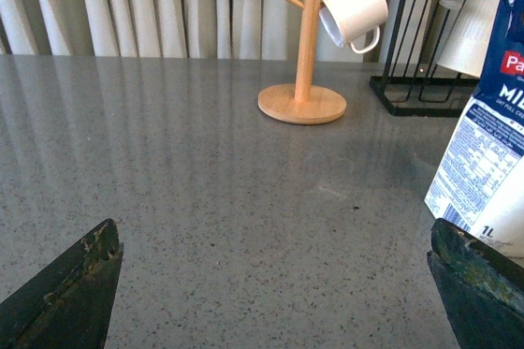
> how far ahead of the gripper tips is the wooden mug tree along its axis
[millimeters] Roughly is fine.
About 414mm.
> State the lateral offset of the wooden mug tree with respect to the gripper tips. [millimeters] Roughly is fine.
Right by 88mm.
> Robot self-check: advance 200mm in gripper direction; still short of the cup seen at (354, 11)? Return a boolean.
True
